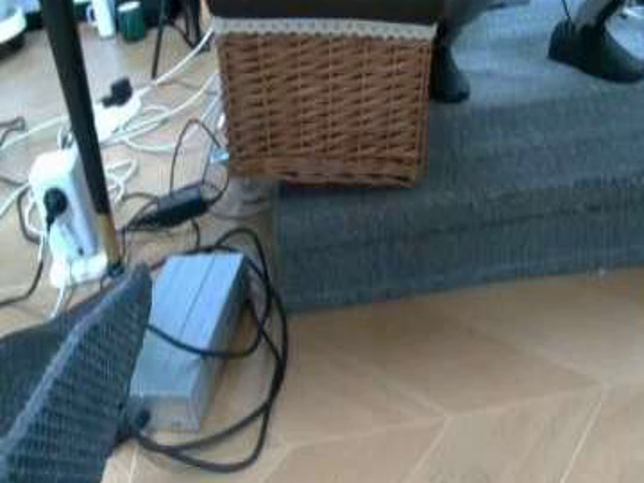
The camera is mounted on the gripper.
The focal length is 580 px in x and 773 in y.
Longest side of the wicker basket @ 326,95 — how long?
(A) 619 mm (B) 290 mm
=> B
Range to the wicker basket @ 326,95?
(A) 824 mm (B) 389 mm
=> A
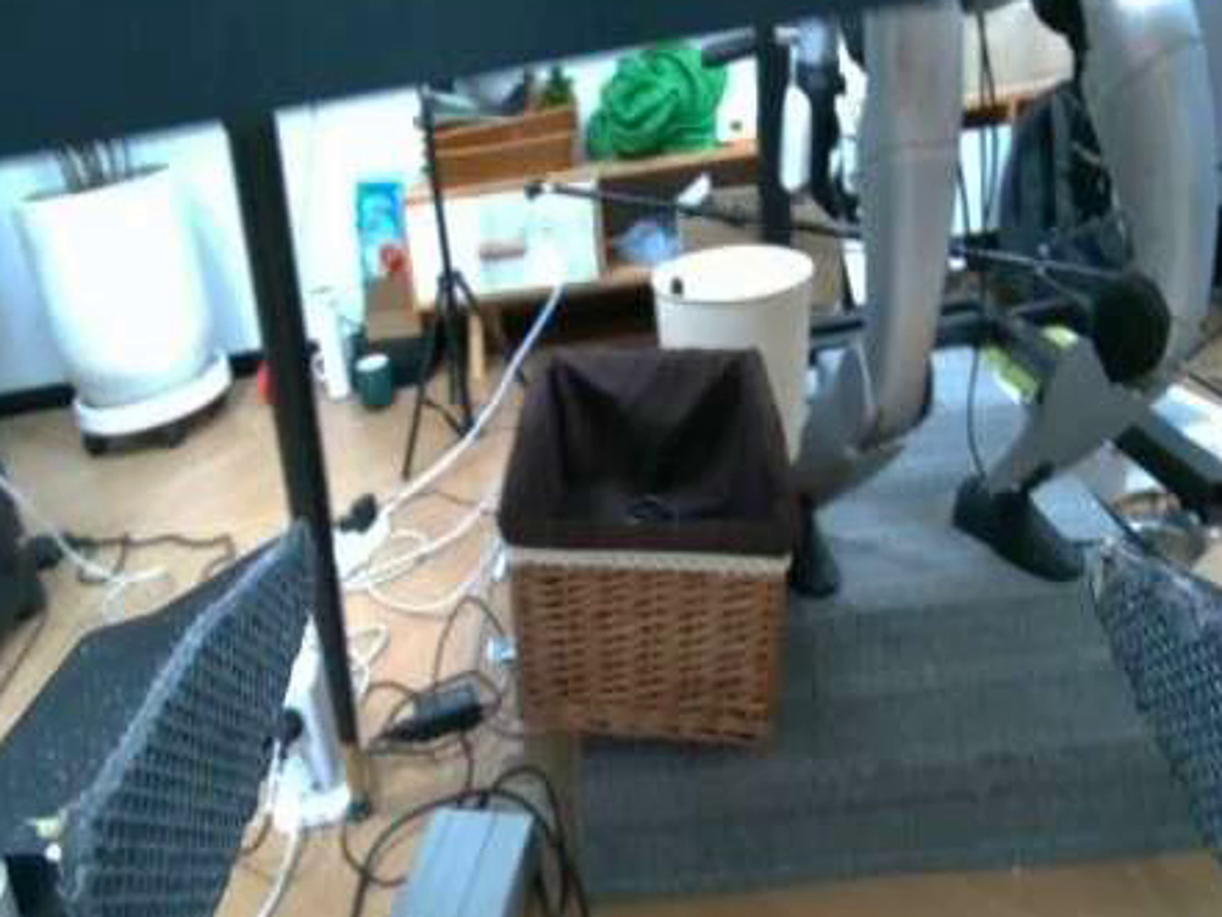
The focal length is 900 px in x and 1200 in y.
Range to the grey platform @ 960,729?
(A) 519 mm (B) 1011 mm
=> B
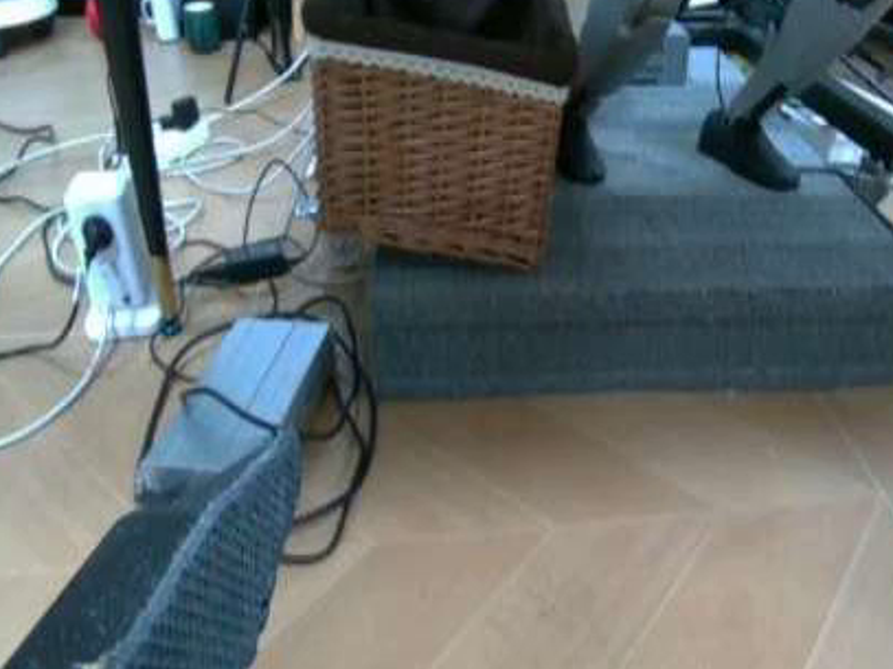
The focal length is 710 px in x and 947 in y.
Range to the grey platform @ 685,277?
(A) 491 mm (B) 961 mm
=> B
